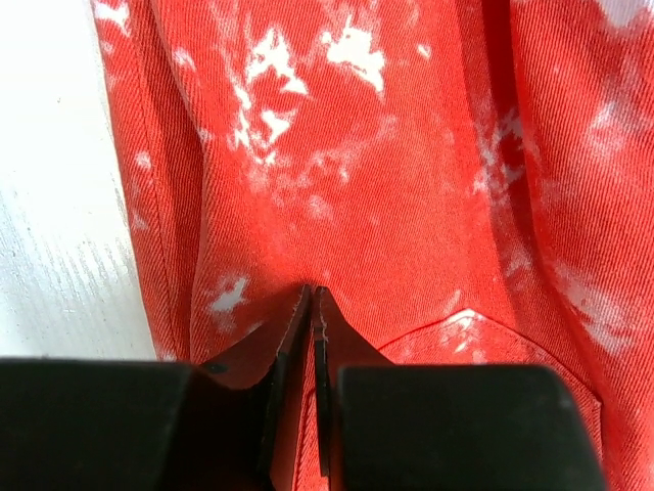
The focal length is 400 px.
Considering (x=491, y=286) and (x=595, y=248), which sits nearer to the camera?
(x=595, y=248)

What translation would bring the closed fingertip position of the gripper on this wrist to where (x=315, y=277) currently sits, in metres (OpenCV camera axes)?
(0.002, -0.007, -0.003)

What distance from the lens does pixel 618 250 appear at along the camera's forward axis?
14.2 cm

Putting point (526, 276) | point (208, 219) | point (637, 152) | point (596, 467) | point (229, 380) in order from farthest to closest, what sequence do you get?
point (526, 276), point (637, 152), point (208, 219), point (229, 380), point (596, 467)

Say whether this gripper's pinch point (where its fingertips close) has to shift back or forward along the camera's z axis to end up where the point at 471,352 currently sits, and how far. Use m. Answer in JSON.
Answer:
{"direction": "forward", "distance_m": 0.025}

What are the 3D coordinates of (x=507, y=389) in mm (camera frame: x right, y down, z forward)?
(15, 11, 32)

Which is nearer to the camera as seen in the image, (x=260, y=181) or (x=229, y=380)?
(x=229, y=380)

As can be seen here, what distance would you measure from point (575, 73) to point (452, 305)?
95 millimetres

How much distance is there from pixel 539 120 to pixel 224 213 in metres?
0.116

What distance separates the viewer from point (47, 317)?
12.6cm

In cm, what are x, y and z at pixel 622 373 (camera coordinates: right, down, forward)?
(11.4, 4.7, 15.2)

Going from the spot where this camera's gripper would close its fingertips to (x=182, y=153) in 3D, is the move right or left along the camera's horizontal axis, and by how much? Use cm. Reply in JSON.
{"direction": "left", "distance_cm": 3.8}

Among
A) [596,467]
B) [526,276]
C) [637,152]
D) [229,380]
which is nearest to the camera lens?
[596,467]

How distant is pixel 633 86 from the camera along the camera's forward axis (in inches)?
5.28

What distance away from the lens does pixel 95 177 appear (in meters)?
0.119

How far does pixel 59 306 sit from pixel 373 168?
0.114 metres

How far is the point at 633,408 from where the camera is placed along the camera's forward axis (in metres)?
0.154

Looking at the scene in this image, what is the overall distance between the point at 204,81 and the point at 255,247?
0.163 feet

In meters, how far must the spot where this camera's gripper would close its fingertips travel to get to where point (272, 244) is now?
0.028

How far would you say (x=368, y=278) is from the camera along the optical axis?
153mm

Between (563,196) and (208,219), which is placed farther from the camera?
(563,196)

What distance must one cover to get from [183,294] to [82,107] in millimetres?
62

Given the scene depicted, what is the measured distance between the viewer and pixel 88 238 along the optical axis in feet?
0.405

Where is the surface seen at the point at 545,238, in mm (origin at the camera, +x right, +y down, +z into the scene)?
(88, -5, 160)

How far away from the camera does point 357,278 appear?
5.99 inches

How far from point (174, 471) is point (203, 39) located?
10.6cm

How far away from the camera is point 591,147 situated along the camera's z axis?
13.9 cm
